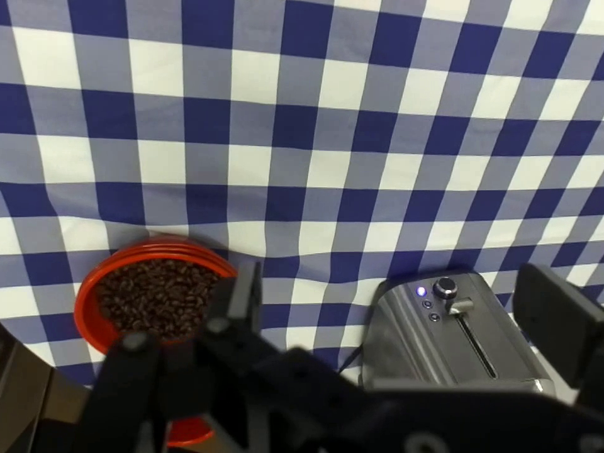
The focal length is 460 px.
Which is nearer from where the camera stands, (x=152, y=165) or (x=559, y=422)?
(x=559, y=422)

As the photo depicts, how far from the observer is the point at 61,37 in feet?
1.161

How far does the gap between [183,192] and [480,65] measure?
1.013 ft

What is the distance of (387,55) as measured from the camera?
0.414 metres

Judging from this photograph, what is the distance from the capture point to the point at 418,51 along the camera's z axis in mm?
418

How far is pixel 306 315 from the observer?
591mm

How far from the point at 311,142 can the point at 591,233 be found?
0.418 m

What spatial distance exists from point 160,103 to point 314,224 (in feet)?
0.669

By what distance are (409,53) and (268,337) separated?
1.240 feet

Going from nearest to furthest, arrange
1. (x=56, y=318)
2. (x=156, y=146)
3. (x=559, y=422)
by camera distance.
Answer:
(x=559, y=422) < (x=156, y=146) < (x=56, y=318)

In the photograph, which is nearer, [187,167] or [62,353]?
[187,167]

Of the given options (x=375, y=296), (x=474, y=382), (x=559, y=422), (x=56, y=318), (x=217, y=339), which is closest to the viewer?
(x=559, y=422)

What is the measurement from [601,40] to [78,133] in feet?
1.627

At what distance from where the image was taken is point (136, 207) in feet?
1.479

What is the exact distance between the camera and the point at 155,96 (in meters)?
0.393

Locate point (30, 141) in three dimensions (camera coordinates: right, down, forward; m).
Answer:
(-0.231, -0.073, 0.393)

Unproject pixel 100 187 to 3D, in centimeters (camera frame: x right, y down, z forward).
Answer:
(-18.8, -3.6, 43.1)

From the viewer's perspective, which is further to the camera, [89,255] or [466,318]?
[466,318]

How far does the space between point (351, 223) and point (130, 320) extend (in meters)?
0.261

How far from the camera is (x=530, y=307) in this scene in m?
0.151

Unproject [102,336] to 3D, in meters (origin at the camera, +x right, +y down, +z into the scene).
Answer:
(-0.205, 0.113, 0.474)

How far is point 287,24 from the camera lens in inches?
15.04

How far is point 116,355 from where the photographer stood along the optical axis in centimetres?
10.2
